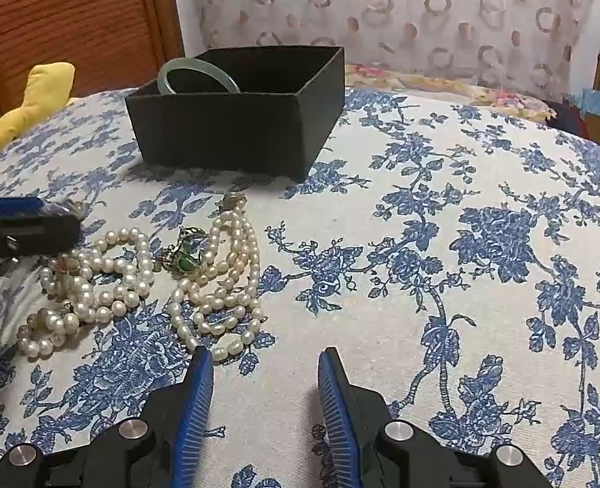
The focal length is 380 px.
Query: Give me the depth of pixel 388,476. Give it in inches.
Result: Around 2.6 in.
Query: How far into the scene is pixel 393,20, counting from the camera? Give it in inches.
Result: Around 68.8 in.
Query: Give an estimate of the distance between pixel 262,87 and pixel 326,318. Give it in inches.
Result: Around 9.6 in.
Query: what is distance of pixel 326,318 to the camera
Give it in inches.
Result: Around 6.1 in.
